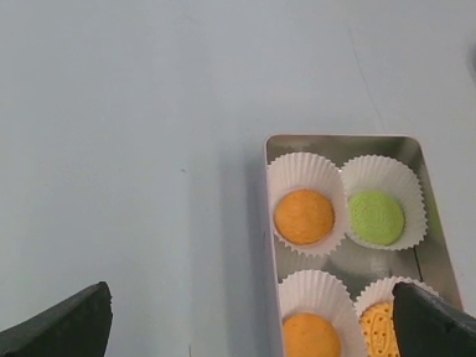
Prompt: Nudging the green round biscuit sideways with fingers on its right side in the camera's view: toward the gripper or away from the gripper?
[1] away from the gripper
[2] toward the gripper
Response: 2

Prompt: Would cropping away the left half of the photo leave the round orange cookie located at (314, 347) in it?
[1] yes
[2] no
Response: 1

Prompt: Which way should the wrist camera pan, right or left, to bring the round orange cookie to the middle of the image?
[1] left
[2] right
Response: 2

Prompt: Which half of the photo, left or right, would you crop off to get rid of the green round biscuit?
[1] left
[2] right
Response: 2

